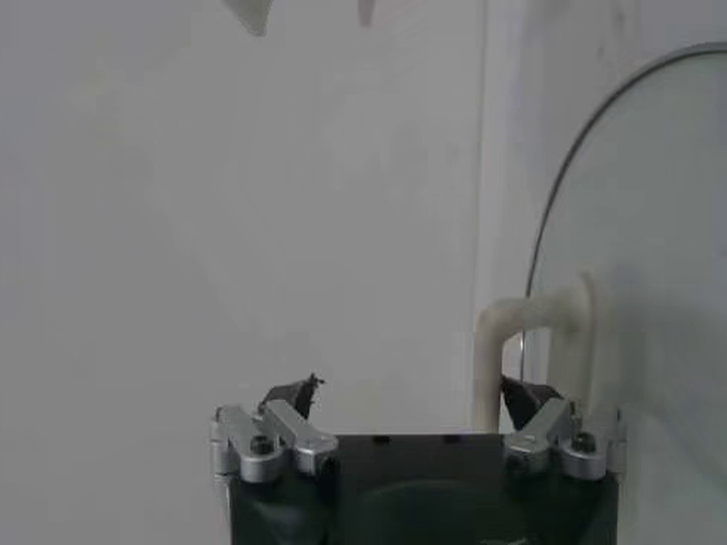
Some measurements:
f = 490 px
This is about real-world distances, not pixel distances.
The distance separating the point at [496, 34] and the point at [88, 298] is roughly 48.4 centimetres.
When the point at [547, 258] and the point at [270, 185] are compared by camera distance, the farther is the point at [270, 185].
The camera is separated from the point at [400, 325] by 52.9 centimetres.
